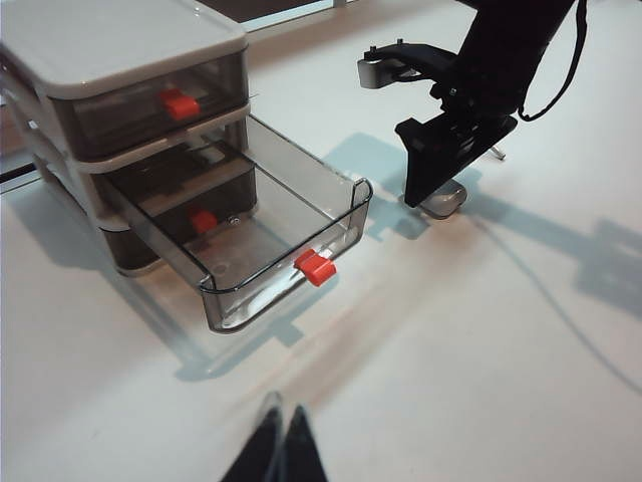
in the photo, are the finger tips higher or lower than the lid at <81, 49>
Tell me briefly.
In the photo, the finger tips appear lower than the lid at <81, 49>.
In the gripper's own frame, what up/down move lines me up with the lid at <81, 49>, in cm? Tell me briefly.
You'd move 4.8 cm up.
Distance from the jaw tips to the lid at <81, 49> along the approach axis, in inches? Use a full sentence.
For the fingertips to be even with the lid at <81, 49>, the arm must advance 8.9 in.
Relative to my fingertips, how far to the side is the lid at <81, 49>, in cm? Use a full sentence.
For the fingers to line up with the lid at <81, 49>, the hand should shift 14.0 cm left.
